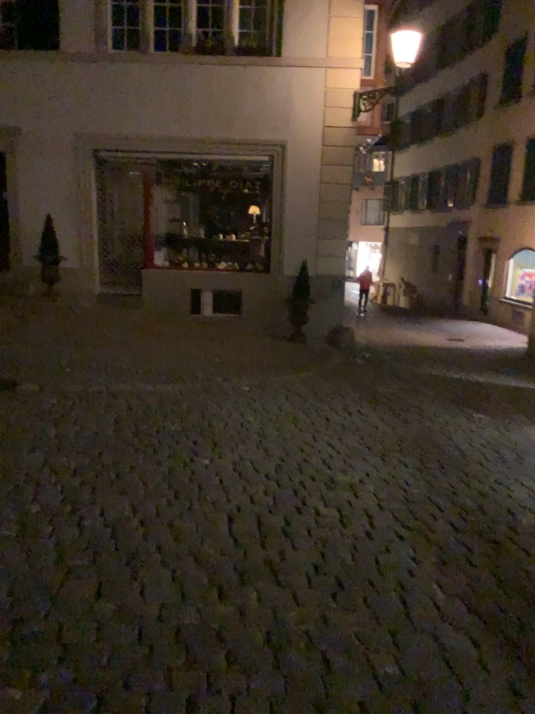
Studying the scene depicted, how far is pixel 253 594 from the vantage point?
8.06 ft

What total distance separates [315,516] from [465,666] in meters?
1.28

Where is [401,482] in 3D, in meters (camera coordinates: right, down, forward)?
(0.90, 0.89, 3.93)

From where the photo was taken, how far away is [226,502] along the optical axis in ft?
11.1

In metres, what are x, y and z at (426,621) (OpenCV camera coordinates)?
(0.65, 1.10, 2.39)

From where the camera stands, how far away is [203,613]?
2.28 meters

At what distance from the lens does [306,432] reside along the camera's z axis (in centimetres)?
487

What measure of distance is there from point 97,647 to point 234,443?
2451 millimetres

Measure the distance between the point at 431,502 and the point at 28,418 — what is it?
118 inches

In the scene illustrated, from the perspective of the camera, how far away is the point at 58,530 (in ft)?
9.29

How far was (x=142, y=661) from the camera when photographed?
1976 millimetres

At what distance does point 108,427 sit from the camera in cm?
451

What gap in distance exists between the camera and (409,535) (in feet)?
10.4

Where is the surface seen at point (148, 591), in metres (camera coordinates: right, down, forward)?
(-0.48, 0.98, 2.39)

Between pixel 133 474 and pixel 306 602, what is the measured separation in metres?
1.57

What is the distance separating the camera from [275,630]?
7.29 feet

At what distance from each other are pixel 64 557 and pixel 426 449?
3.01m
